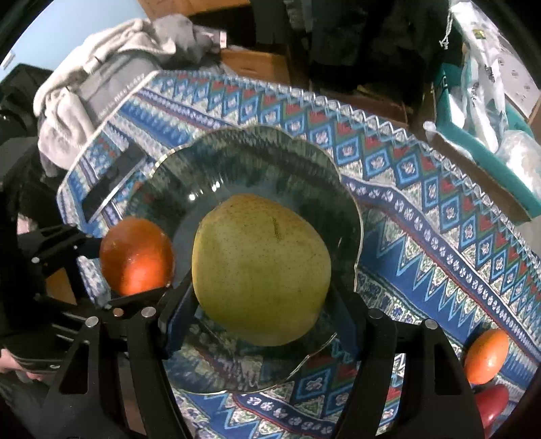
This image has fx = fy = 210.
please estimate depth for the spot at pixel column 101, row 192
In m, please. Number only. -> 0.287
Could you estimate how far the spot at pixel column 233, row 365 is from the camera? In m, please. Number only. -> 0.154
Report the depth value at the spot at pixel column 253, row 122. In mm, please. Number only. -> 254
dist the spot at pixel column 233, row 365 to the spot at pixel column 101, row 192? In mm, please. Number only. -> 339
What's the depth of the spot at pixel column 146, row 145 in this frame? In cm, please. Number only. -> 30.6
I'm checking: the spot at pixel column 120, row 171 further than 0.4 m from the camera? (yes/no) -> no
